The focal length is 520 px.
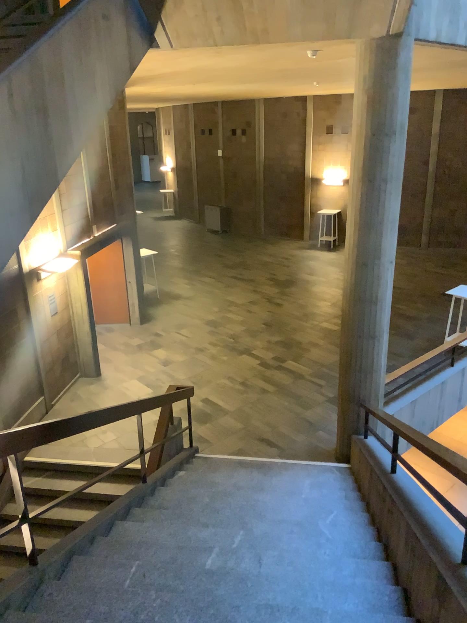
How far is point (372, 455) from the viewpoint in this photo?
423cm

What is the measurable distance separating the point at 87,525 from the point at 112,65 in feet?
11.6

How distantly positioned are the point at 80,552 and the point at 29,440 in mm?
1044

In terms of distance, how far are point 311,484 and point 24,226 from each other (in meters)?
3.53

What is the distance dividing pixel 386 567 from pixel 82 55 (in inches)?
154

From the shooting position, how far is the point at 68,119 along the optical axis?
11.1 ft

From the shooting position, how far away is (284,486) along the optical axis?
15.8 ft

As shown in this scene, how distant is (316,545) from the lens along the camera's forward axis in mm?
3436

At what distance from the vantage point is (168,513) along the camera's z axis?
13.0 ft

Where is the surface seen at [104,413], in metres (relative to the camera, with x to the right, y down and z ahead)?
(-0.83, 0.71, 3.34)

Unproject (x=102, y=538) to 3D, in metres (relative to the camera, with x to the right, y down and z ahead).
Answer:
(-0.86, 1.54, 3.41)

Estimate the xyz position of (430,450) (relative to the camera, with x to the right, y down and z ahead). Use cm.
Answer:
(105, 77, 274)

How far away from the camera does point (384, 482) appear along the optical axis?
3707mm

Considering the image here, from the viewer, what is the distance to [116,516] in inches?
150

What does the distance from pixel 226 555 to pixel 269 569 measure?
0.31 metres

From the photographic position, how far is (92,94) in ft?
12.6

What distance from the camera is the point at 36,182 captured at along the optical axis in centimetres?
298
